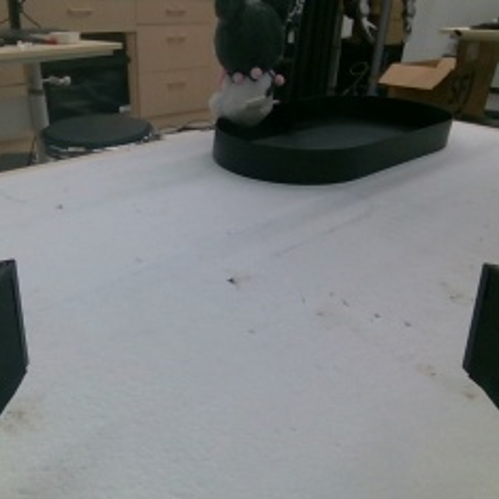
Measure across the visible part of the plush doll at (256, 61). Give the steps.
Physical size ≈ 5.1 cm
Edge pixels: (221, 60), (278, 63)
Size in the image = √((278 − 221)² + (63 − 60)²) = 57 px
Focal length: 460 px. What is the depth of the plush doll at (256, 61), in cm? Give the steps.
Depth = focal length × physical size / size in the image = 460 × 5.1 / 57 = 41.2 cm
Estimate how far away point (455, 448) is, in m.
0.159
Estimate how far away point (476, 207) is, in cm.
34.6
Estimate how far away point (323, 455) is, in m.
0.157
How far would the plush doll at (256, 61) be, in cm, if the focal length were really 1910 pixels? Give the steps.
Depth = focal length × physical size / size in the image = 1910 × 5.1 / 57 = 170.9 cm
